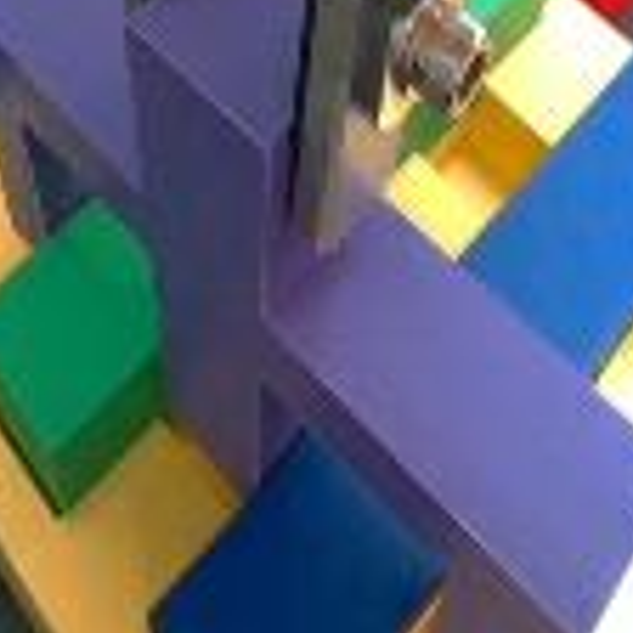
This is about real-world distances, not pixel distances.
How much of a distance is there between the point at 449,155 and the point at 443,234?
0.051m

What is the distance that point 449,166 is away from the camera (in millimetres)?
308

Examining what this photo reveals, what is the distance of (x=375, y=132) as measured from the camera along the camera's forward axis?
5.17 inches

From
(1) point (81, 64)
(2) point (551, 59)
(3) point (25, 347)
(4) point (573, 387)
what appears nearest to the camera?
(4) point (573, 387)

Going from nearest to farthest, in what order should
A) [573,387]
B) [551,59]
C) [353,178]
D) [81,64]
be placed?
[353,178], [573,387], [81,64], [551,59]

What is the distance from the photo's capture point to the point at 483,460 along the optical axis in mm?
147

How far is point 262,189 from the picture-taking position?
0.131m

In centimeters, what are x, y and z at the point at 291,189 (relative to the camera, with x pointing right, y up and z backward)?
(-0.4, 1.5, -13.8)

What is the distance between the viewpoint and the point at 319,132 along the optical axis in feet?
0.410

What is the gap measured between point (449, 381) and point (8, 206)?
136 mm

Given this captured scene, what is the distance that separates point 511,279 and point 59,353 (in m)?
0.110

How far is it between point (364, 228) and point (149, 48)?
0.049m

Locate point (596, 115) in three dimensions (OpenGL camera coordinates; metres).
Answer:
(0.075, 0.041, -0.251)

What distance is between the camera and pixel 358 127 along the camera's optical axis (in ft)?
0.415

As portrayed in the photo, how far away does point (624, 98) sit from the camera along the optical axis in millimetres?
254

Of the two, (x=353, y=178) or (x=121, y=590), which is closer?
(x=353, y=178)

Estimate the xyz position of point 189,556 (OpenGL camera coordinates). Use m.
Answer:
(-0.031, -0.044, -0.216)

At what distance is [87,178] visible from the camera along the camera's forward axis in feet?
0.585

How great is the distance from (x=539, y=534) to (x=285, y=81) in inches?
2.57

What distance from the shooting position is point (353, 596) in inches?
7.36

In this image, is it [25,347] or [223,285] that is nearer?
[223,285]

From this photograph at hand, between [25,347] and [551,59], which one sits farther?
[551,59]

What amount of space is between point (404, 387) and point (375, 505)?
5.0cm
